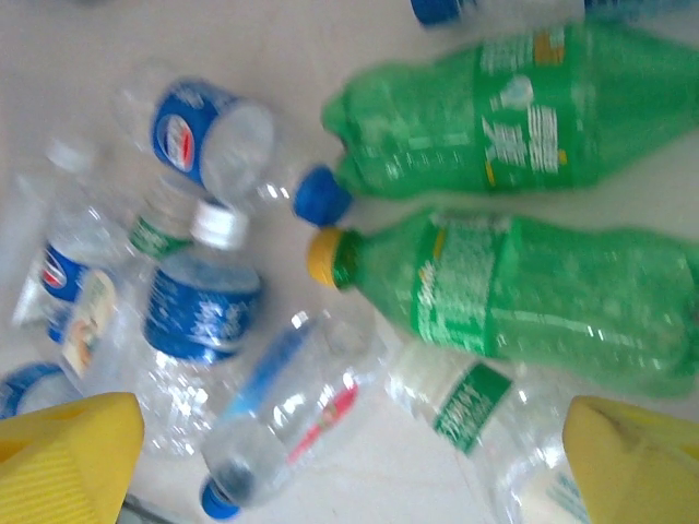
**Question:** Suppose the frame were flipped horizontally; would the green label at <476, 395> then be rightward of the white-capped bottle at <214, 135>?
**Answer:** no

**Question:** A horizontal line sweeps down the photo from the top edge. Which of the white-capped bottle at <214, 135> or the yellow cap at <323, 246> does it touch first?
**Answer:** the white-capped bottle

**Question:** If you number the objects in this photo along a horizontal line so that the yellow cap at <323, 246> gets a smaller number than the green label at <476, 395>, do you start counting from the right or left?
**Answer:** left

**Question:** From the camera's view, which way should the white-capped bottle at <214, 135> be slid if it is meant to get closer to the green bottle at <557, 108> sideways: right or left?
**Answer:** right

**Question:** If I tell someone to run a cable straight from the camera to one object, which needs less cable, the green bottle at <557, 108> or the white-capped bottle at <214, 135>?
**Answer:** the green bottle

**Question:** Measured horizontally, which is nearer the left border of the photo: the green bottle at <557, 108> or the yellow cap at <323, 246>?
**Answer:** the yellow cap

